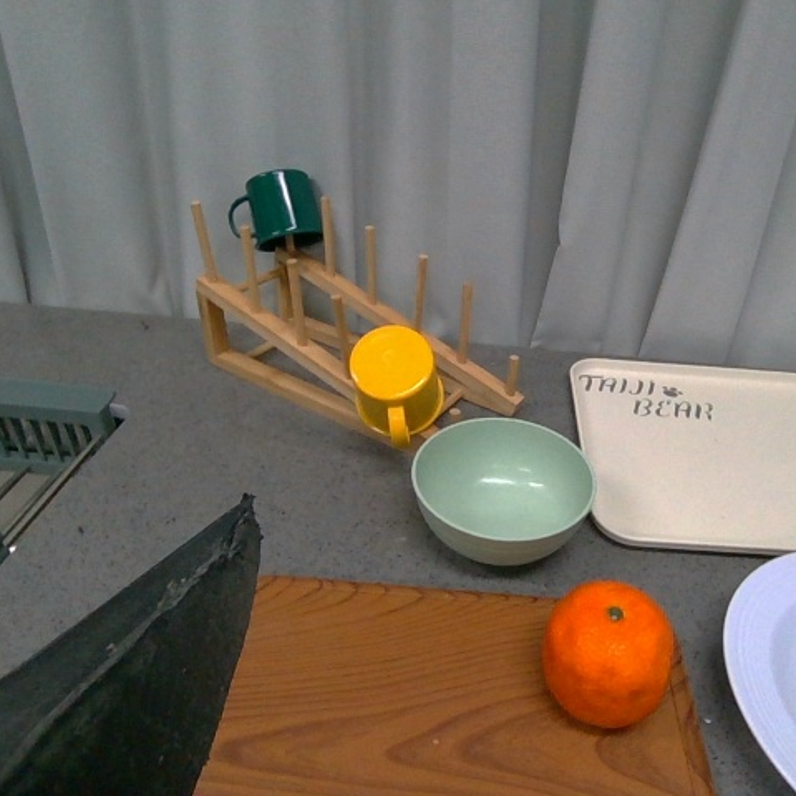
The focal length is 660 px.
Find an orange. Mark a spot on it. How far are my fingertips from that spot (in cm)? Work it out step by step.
Where the fingertips would meet: pixel (535, 528), depth ~ 10.2 cm
Orange: pixel (607, 652), depth ~ 34.7 cm
Forward = object depth - fingertip depth = 34.7 - 10.2 = 24.5 cm
Right of the fingertips ~ 6.3 cm
Down from the fingertips ~ 11.0 cm
Distance = sqrt(forward**2 + right**2 + down**2) = sqrt(24.5**2 + 6.3**2 + 11.0**2) = 27.6 cm
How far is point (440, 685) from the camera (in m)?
0.398
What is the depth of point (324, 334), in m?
0.750
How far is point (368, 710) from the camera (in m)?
0.382
